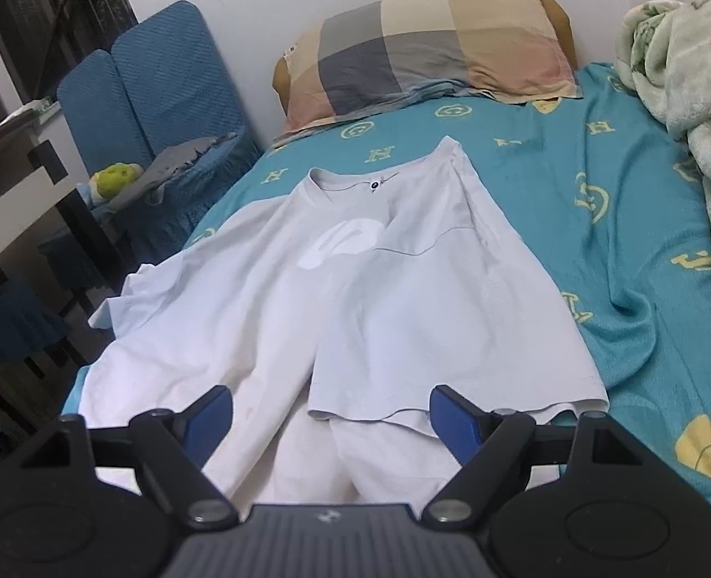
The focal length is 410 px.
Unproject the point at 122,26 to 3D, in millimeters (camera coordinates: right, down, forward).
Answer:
(-867, -1010, 1146)

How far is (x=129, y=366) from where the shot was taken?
357mm

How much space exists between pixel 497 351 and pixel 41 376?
66.74 inches

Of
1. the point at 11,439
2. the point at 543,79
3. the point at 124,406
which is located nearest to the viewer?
the point at 124,406

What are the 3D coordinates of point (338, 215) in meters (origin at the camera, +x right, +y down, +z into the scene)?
(-0.021, -0.091, 0.507)

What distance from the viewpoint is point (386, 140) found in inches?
26.95

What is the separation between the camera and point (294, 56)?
38.99 inches

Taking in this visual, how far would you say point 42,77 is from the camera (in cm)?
128.9

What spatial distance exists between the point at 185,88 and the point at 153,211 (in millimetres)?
486

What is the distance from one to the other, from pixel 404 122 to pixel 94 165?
1.24m

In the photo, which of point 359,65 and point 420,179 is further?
point 359,65

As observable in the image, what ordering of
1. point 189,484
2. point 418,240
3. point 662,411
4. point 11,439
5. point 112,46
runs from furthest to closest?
point 112,46
point 11,439
point 418,240
point 662,411
point 189,484

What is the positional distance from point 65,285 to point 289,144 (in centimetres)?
101.3

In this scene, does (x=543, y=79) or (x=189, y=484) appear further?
(x=543, y=79)

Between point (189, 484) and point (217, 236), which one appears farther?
point (217, 236)

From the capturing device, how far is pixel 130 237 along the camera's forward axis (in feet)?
3.48

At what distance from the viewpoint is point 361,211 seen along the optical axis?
18.81 inches

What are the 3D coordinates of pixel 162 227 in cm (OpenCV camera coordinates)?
(-53.6, -17.4, 105.6)

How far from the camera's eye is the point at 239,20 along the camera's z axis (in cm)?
107.5

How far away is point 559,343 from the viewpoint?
0.24 meters

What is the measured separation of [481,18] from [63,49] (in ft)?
5.40

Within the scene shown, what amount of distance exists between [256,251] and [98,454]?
1.375 feet

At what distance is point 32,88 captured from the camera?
4.364ft
